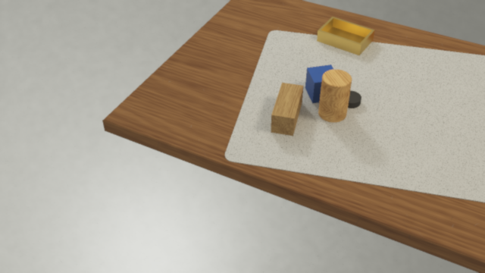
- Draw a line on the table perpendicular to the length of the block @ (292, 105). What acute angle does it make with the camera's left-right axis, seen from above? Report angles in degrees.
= 14
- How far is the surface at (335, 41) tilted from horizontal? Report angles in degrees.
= 89
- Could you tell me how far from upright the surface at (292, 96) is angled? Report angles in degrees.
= 90
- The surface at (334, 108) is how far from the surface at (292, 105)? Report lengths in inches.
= 3
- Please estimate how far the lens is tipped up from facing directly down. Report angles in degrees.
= 48
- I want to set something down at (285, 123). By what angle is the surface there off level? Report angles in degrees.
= 90
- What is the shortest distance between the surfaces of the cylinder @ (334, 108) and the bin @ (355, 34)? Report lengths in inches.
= 7
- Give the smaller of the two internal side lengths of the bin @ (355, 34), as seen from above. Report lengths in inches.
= 2
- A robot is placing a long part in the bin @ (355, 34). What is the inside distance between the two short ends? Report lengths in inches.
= 3
